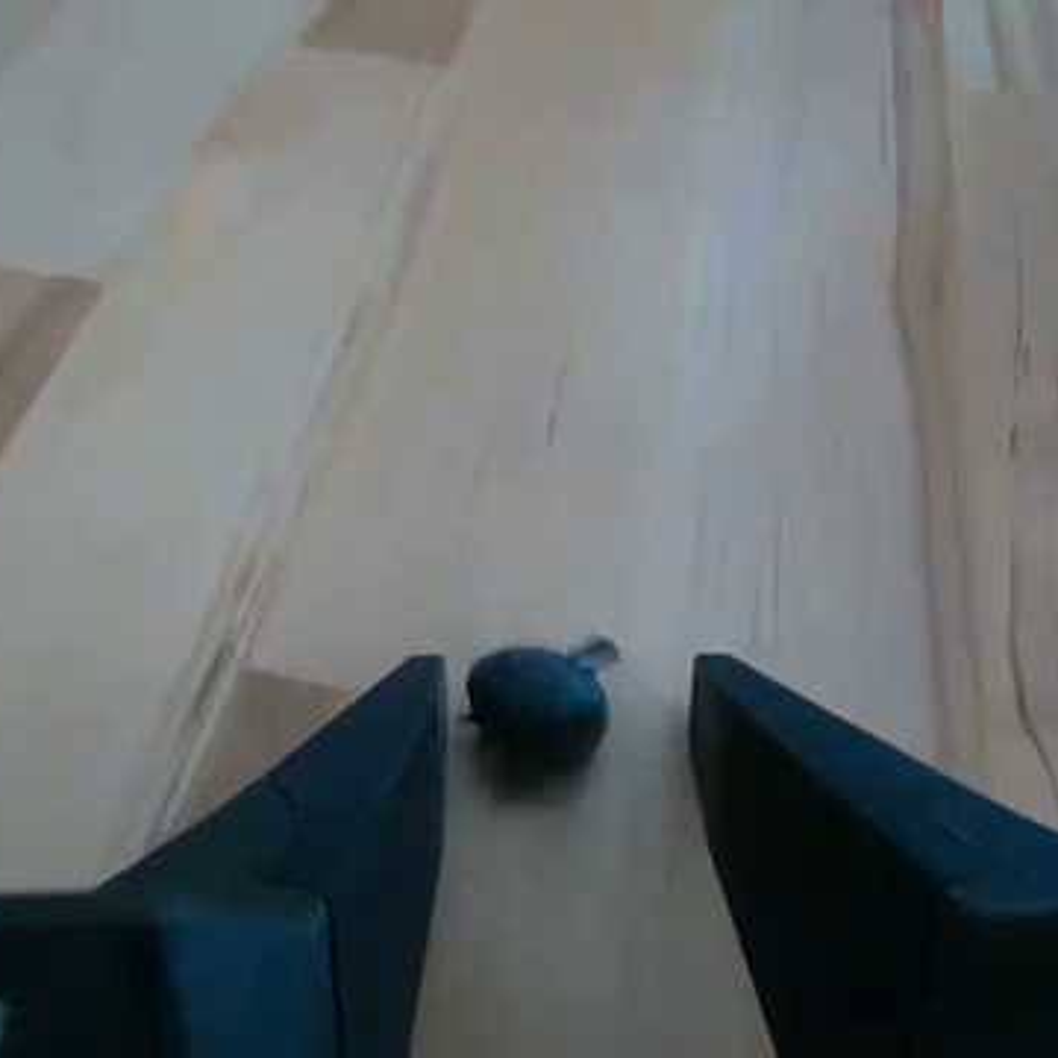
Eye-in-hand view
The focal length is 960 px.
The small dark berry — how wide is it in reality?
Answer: 0.015 metres.
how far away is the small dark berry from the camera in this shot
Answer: 0.103 metres.
